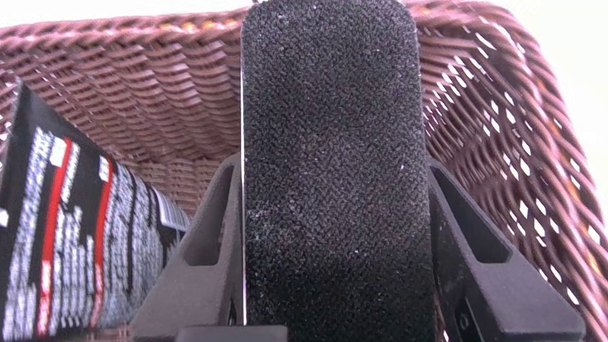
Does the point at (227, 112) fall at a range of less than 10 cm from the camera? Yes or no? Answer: No
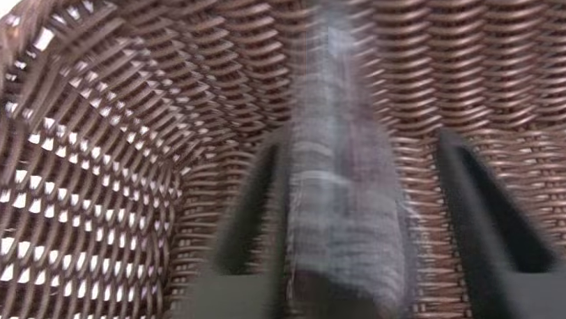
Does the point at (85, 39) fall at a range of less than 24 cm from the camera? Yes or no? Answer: Yes
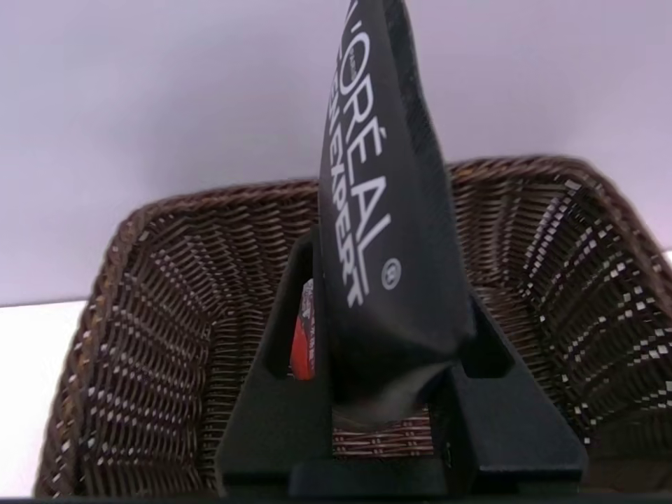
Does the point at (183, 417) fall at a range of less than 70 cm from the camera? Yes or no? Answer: Yes
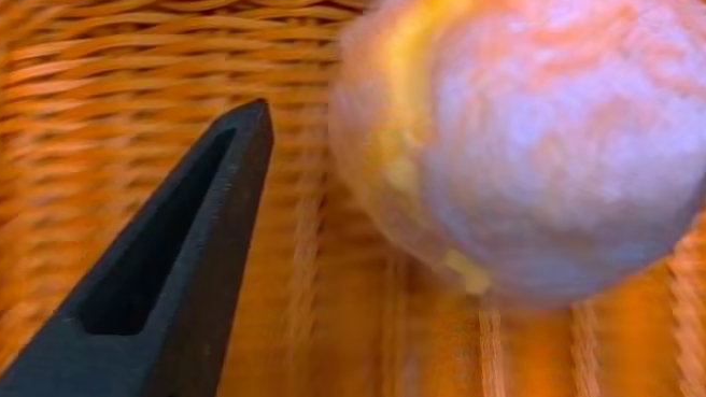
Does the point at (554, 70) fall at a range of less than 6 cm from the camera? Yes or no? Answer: No
